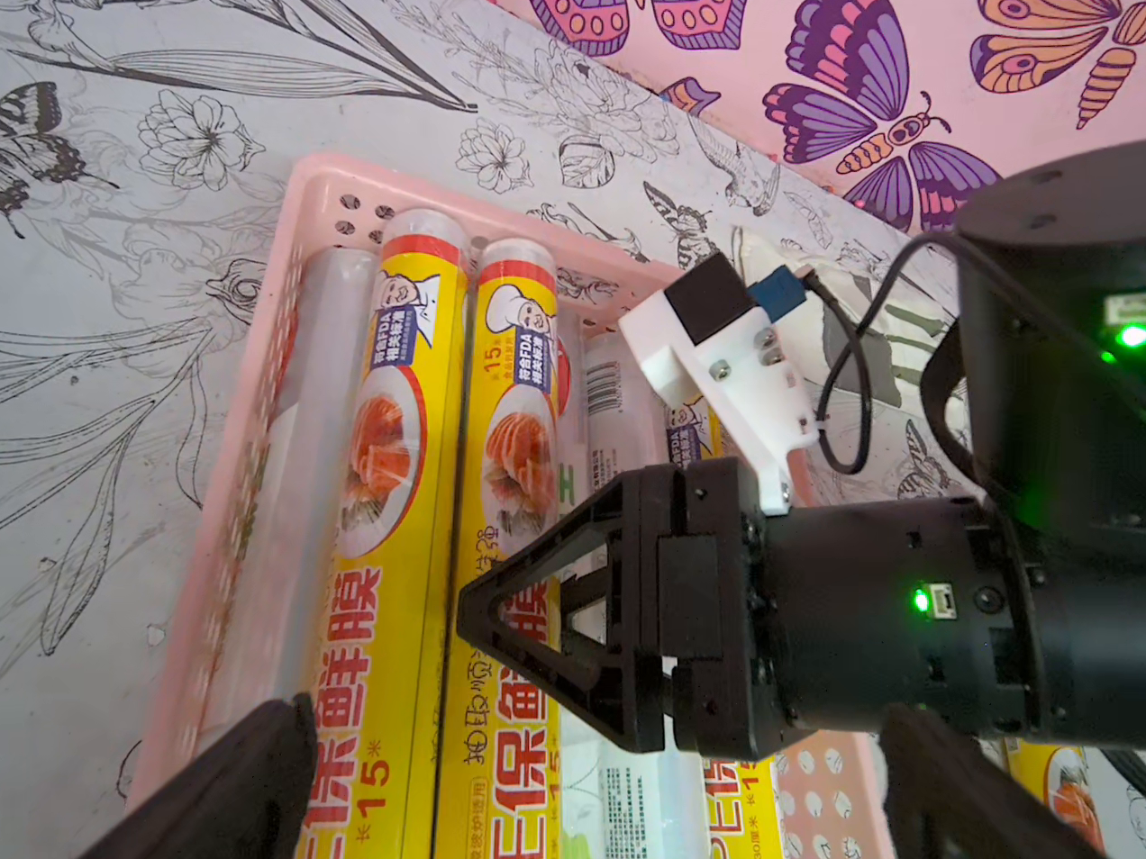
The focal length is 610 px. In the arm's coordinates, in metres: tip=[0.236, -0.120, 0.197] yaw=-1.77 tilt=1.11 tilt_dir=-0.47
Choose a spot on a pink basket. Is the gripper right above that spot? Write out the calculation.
Pink basket: pixel (342, 194)
Going straight down, the gripper lands at: (373, 781)
Gap right in the image ≈ -0.066 m
Gap up in the image ≈ 0.200 m
Image right, in the arm's axes = (cos(yaw), sin(yaw)) = (cos(-1.77), sin(-1.77)) = (-0.198, -0.980)
Image up, in the arm's axes = (-sin(yaw), cos(yaw)) = (0.980, -0.198)
Move = gap right · image right + gap up · image up = -0.066 · (-0.198, -0.980) + 0.200 · (0.980, -0.198) = (0.209, 0.025) m
Target = tip + move = (0.236, -0.120) + (0.209, 0.025) = (0.445, -0.095) m
Length of the move = √(0.209² + 0.025²) = 0.210 m
Lined up (within 0.02 m)? 0.210 ≥ 0.02, so no
